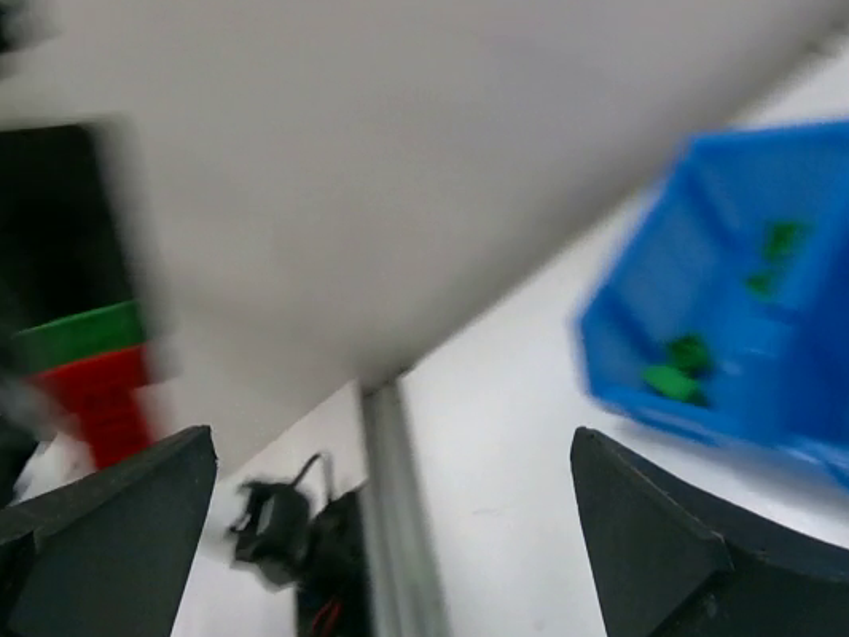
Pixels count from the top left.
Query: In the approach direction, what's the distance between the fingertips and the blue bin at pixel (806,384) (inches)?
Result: Approximately 7.0 inches.
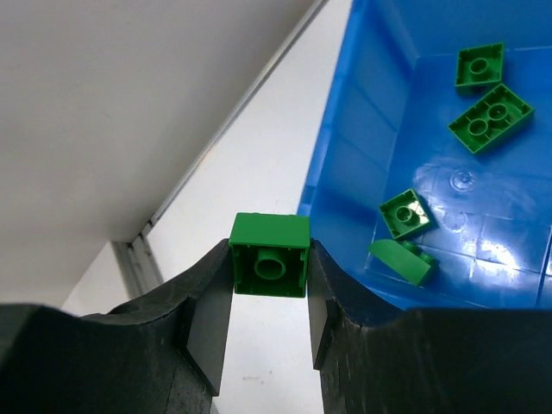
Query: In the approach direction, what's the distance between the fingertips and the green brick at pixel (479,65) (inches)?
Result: Approximately 6.8 inches.
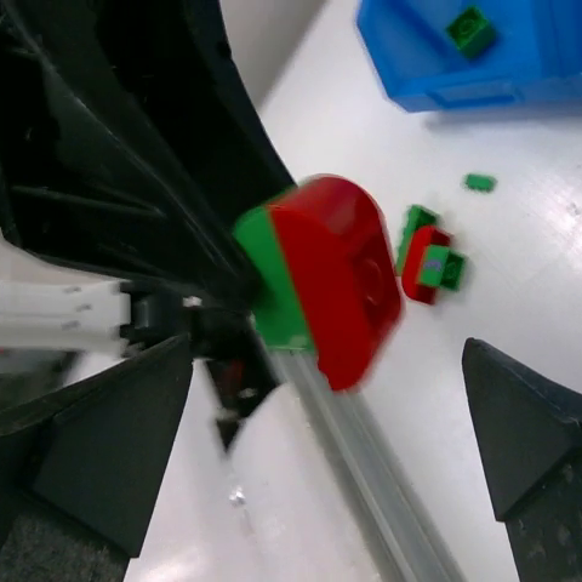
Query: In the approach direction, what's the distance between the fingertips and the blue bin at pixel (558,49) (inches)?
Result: Approximately 8.9 inches.
